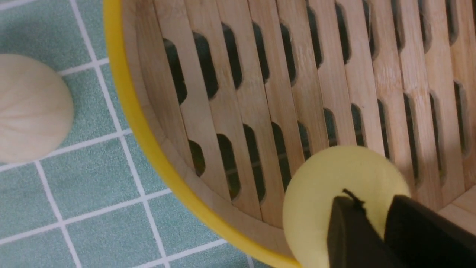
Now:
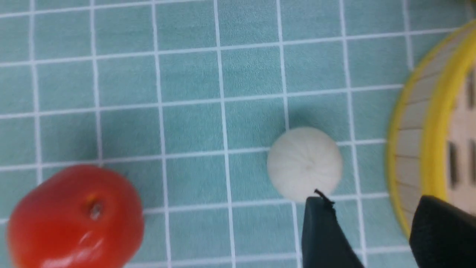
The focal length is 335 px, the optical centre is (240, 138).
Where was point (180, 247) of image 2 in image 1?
out of view
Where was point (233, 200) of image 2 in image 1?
out of view
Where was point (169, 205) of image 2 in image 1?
out of view
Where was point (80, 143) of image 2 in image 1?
out of view
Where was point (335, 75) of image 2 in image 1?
out of view
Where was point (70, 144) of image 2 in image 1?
out of view
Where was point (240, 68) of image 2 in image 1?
out of view
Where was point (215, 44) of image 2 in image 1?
out of view
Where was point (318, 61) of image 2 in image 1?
out of view
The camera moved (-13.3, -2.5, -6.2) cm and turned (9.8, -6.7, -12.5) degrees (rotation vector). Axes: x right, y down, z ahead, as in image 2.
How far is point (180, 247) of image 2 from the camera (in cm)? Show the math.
Same point in image 1: out of view, so can't triangulate
Estimated depth ≈ 25.8 cm
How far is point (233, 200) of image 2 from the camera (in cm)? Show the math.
Same point in image 1: out of view, so can't triangulate
Estimated depth ≈ 25.9 cm
